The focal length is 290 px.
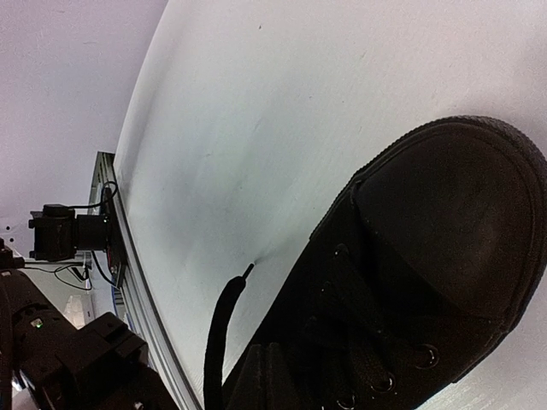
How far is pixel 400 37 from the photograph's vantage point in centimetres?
12.3

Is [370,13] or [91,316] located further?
[91,316]

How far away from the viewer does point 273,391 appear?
0.07 meters

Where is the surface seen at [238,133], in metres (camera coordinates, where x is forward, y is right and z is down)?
(0.221, -0.022, -0.055)

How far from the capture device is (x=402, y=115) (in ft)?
0.41

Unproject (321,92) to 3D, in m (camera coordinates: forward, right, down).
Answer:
(0.162, 0.032, -0.066)

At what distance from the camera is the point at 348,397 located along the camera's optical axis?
0.278ft

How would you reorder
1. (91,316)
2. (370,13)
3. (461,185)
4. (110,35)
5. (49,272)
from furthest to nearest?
(91,316), (49,272), (110,35), (370,13), (461,185)

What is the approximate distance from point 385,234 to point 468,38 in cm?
10.1

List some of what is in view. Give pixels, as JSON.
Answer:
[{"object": "free lace", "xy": [218, 329]}]

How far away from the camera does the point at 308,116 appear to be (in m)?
0.17

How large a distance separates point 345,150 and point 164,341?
30.2 cm

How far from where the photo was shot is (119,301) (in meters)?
0.44

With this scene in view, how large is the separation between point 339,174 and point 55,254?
42.6 cm

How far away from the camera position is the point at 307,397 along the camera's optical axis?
3.73 inches

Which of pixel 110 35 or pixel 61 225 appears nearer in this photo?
pixel 61 225

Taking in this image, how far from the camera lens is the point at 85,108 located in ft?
1.55

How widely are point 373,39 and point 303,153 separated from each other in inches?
3.05
